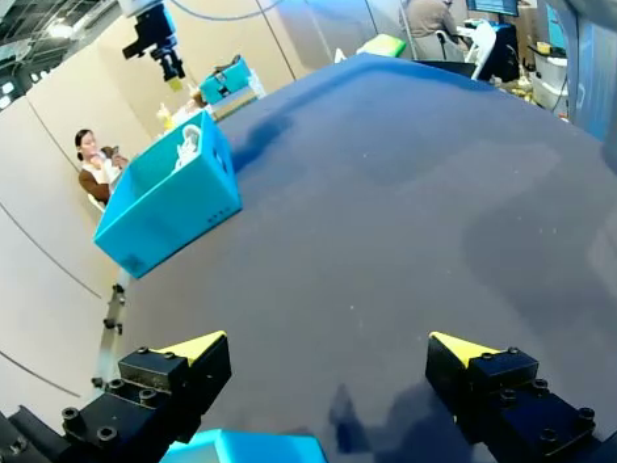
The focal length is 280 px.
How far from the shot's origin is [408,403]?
21.3 cm

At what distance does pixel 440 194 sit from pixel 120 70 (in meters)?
2.853

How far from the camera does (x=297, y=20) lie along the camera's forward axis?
5.936 ft

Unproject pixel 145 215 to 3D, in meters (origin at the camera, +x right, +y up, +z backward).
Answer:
(-0.305, 0.029, -0.452)

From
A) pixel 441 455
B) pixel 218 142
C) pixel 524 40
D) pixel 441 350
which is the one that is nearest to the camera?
pixel 441 350

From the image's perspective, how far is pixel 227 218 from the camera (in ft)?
1.724

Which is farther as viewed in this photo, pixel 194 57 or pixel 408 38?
pixel 194 57

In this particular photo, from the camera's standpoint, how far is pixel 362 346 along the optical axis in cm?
27.1

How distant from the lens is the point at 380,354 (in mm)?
258

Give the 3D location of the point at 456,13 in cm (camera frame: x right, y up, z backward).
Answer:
(134.2, 208.4, -173.4)

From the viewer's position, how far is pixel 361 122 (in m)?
0.568

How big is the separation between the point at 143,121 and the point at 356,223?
8.950ft

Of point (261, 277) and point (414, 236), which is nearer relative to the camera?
point (414, 236)

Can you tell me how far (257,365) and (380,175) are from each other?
33.5cm

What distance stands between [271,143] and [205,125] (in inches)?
6.78

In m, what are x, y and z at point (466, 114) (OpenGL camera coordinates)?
(0.311, 0.235, -0.453)

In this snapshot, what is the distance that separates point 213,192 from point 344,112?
0.373 m

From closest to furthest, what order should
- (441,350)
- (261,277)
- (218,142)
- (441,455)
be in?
(441,350) < (441,455) < (261,277) < (218,142)

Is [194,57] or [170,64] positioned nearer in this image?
[170,64]

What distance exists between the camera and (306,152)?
56.9cm

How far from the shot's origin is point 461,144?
405 mm

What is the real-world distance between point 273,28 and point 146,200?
2152 mm

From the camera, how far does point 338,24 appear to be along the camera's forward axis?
5.792 feet
